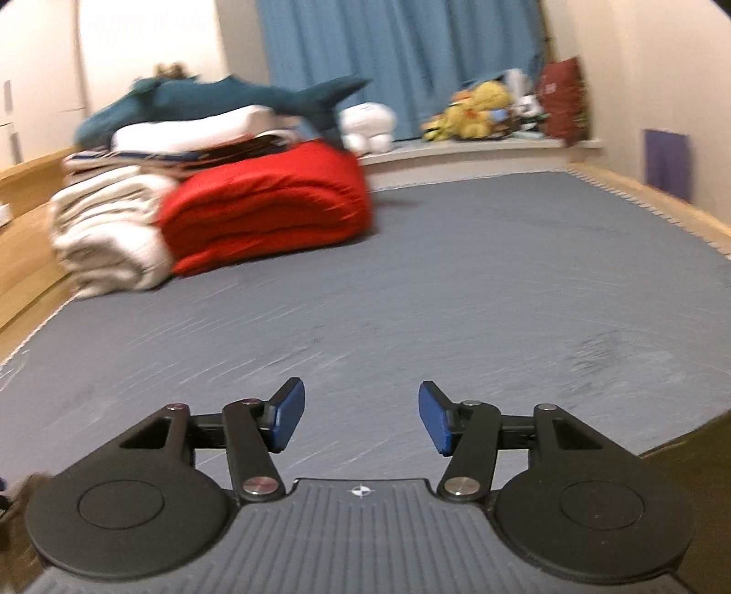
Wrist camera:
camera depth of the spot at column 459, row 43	1458 mm.
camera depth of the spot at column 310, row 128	896 mm.
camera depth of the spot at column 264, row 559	38 mm.
